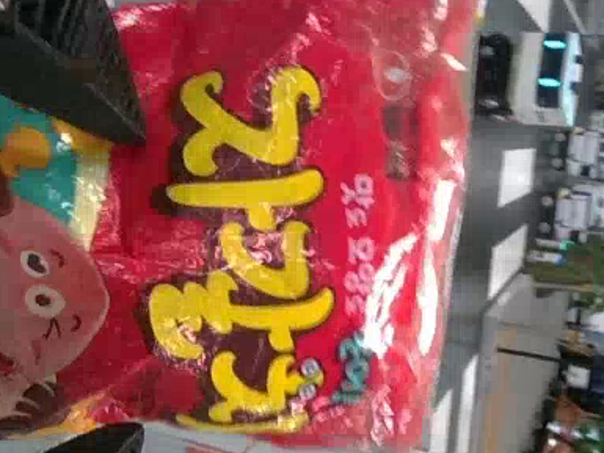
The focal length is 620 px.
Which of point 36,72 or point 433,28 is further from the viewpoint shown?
point 433,28

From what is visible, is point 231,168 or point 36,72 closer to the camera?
point 36,72

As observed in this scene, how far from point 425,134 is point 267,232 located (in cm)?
5.8

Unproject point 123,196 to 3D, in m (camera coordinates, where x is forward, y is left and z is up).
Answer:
(0.186, 0.051, 0.008)

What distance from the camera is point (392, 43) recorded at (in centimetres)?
19.1

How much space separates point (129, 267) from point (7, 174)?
0.128 ft

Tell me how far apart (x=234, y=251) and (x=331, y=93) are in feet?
0.177

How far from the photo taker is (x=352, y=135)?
0.606 feet

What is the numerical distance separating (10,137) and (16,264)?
0.034 metres

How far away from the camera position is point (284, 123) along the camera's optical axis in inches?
7.20

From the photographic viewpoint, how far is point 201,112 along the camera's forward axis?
184 mm

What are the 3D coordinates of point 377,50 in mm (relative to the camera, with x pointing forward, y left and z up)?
(190, -23, 53)

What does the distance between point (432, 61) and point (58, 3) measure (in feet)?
0.355

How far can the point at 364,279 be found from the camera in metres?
0.185

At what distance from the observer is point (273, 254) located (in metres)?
0.182

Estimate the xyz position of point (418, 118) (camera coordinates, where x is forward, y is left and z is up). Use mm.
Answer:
(192, -36, 33)

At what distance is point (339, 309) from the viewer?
184 mm

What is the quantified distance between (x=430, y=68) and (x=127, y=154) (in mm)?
94

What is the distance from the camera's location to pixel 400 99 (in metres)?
0.190

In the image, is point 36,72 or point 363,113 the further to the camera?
point 363,113

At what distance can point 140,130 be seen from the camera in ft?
0.562
